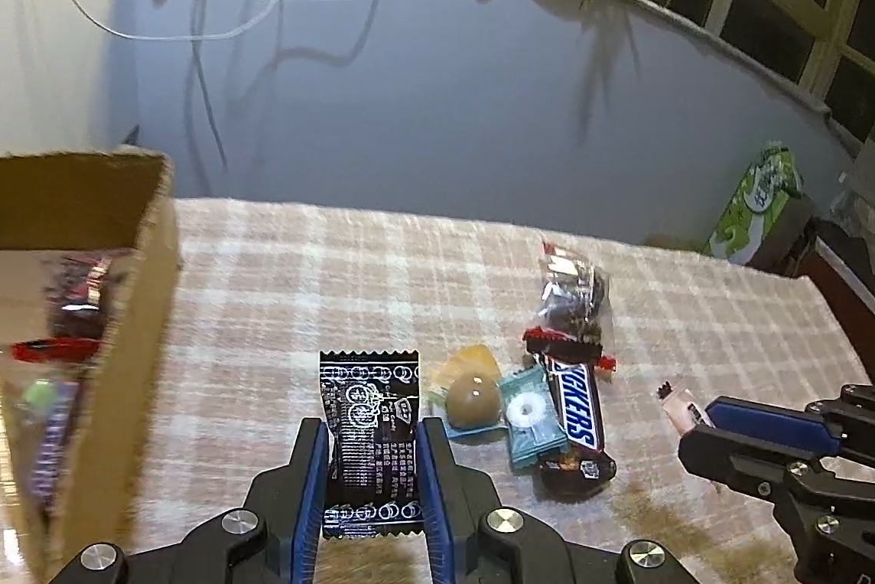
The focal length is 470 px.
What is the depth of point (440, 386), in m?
0.21
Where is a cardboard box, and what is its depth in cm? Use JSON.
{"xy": [144, 293], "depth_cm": 16.9}
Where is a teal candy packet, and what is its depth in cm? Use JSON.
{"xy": [531, 419], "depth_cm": 19.4}
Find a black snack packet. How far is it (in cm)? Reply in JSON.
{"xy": [372, 446], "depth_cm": 12.0}
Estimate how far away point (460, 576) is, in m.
0.07
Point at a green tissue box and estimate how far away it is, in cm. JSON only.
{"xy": [756, 209], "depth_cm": 69.1}
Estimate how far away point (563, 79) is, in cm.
62.1
